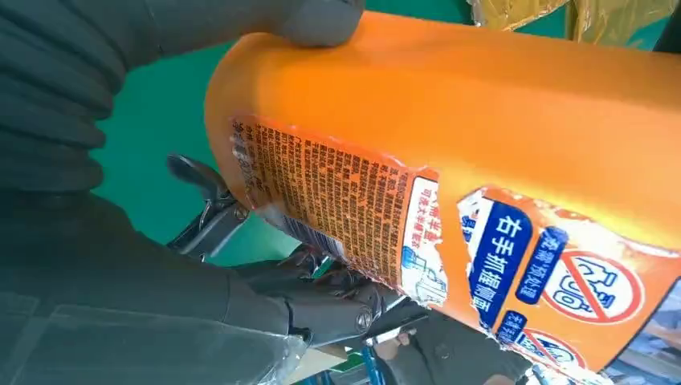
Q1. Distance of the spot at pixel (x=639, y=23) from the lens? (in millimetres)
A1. 369mm.

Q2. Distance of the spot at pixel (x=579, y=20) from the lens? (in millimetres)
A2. 352mm.

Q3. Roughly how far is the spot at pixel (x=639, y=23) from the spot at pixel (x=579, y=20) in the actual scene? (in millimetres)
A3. 78mm.

